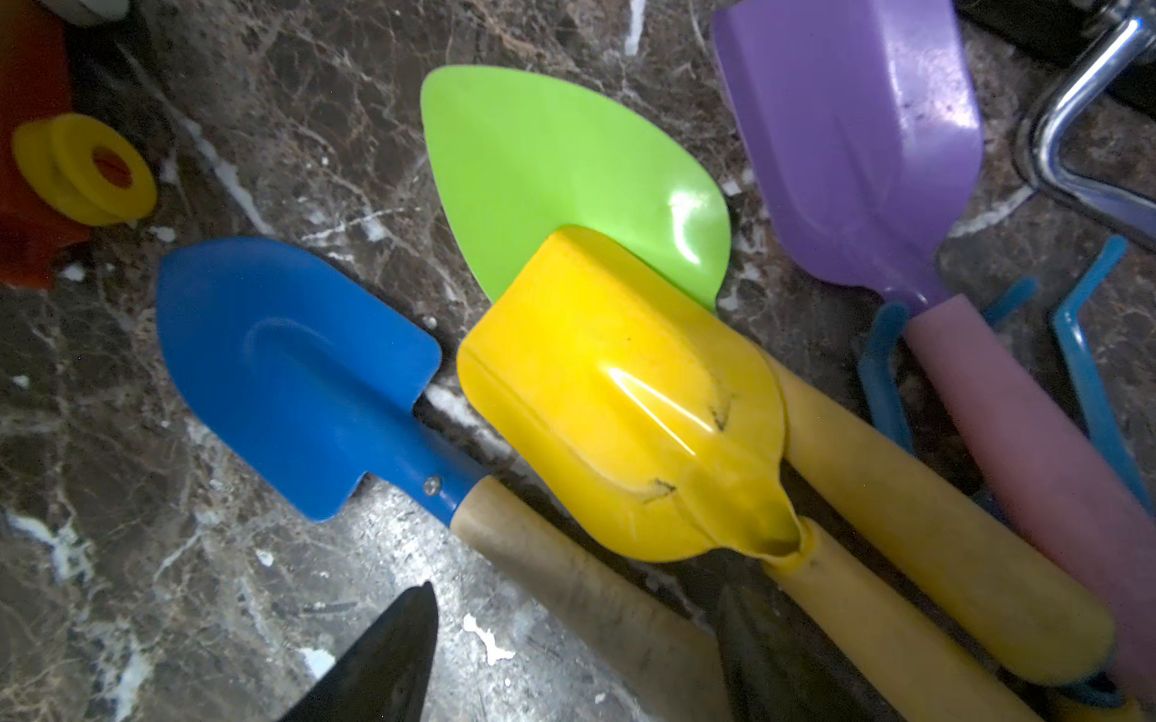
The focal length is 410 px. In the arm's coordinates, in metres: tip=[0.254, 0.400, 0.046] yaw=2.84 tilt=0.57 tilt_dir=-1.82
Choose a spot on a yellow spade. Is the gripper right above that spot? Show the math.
Yellow spade: pixel (644, 407)
Spot straight below the gripper: (576, 588)
Gap right in the picture ≈ 0.017 m
Gap up in the picture ≈ 0.043 m
Picture right, in the arm's axes = (cos(yaw), sin(yaw)) = (cos(2.84), sin(2.84)) = (-0.955, 0.297)
Picture up, in the arm's axes = (-sin(yaw), cos(yaw)) = (-0.297, -0.955)
Move = gap right × picture right + gap up × picture up = 0.017 × (-0.955, 0.297) + 0.043 × (-0.297, -0.955) = (-0.029, -0.036) m
Goal = tip + move = (0.254, 0.400) + (-0.029, -0.036) = (0.225, 0.364) m
Distance to move = √((-0.029)² + (-0.036)²) = 0.046 m
Lined up (within 0.02 m)? 0.046 ≥ 0.02, so no
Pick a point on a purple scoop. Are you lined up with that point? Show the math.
Purple scoop: pixel (849, 83)
Spot straight below the gripper: (576, 588)
Gap right in the picture ≈ 0.082 m
Gap up in the picture ≈ 0.134 m
Picture right, in the arm's axes = (cos(yaw), sin(yaw)) = (cos(2.84), sin(2.84)) = (-0.955, 0.297)
Picture up, in the arm's axes = (-sin(yaw), cos(yaw)) = (-0.297, -0.955)
Move = gap right × picture right + gap up × picture up = 0.082 × (-0.955, 0.297) + 0.134 × (-0.297, -0.955) = (-0.118, -0.104) m
Goal = tip + move = (0.254, 0.400) + (-0.118, -0.104) = (0.136, 0.296) m
Distance to move = √((-0.118)² + (-0.104)²) = 0.157 m
Lined up (within 0.02 m)? 0.157 ≥ 0.02, so no
